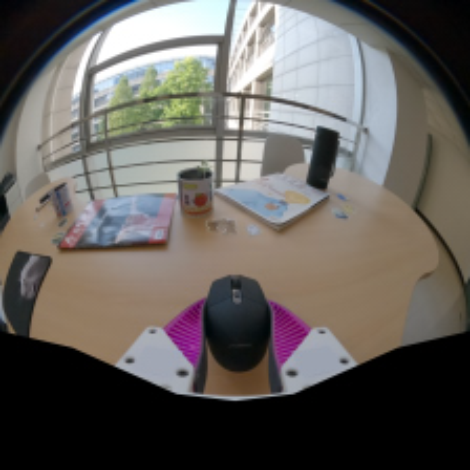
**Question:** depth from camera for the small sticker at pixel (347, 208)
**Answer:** From the viewpoint of this photo, the small sticker at pixel (347, 208) is 0.472 metres away.

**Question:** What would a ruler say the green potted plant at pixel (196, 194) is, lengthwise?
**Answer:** The maximum extent of the green potted plant at pixel (196, 194) is roughly 0.096 metres.

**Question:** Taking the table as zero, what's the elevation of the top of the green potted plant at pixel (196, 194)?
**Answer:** Measured up from the table, the highest point of the green potted plant at pixel (196, 194) is at 0.087 metres.

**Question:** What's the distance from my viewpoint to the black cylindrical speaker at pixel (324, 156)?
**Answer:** The black cylindrical speaker at pixel (324, 156) sits 0.500 metres from the camera.

